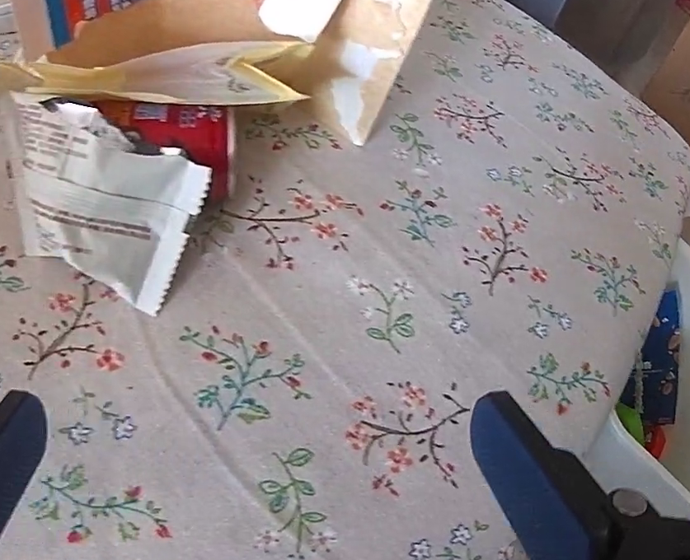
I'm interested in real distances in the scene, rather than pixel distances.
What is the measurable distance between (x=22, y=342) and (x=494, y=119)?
0.31m

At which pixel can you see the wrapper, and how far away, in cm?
[106, 206], 18.1 cm

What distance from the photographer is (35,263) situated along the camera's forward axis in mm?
202

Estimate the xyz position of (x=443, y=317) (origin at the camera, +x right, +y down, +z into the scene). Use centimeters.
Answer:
(4.7, 1.8, 23.7)

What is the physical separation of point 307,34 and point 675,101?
115.9cm

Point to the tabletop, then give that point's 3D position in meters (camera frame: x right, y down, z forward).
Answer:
[362,247], at (0.008, -0.016, 0.246)

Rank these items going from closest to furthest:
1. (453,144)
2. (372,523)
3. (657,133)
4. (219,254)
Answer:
(372,523)
(219,254)
(453,144)
(657,133)

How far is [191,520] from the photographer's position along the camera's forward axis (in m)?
0.17

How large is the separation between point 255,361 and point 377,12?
0.16 meters

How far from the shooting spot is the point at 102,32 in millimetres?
207

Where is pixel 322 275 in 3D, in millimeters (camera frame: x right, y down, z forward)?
(-10, -2, 235)

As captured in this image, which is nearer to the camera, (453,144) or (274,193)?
(274,193)

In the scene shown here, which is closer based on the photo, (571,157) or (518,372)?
(518,372)

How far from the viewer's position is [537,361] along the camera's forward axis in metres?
0.24

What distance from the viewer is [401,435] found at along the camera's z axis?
0.671 ft

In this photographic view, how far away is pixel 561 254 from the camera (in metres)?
0.28

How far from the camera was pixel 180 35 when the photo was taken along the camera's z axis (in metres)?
0.23

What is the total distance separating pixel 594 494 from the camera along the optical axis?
0.07 meters

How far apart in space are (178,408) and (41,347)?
0.07 m
